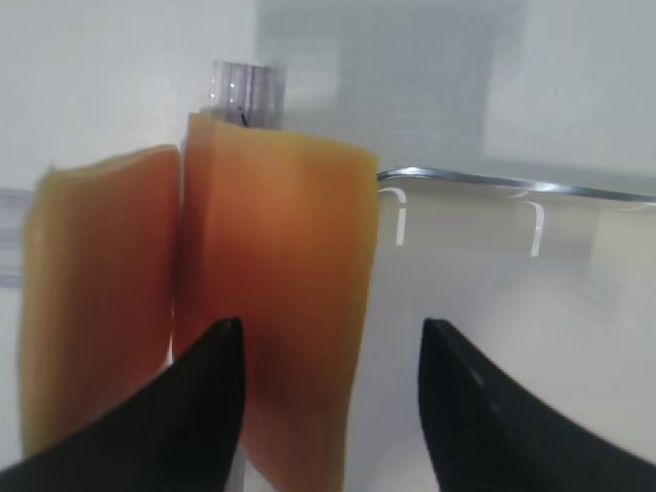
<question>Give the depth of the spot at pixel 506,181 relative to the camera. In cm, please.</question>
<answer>around 17.6 cm</answer>
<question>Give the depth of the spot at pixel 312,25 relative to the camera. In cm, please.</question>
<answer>around 16.0 cm</answer>
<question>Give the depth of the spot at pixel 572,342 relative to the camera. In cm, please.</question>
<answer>around 19.7 cm</answer>
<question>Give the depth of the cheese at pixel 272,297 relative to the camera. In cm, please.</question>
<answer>around 11.4 cm</answer>
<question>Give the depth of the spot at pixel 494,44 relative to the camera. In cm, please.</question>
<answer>around 16.5 cm</answer>
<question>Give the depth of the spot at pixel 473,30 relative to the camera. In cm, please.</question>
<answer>around 16.3 cm</answer>
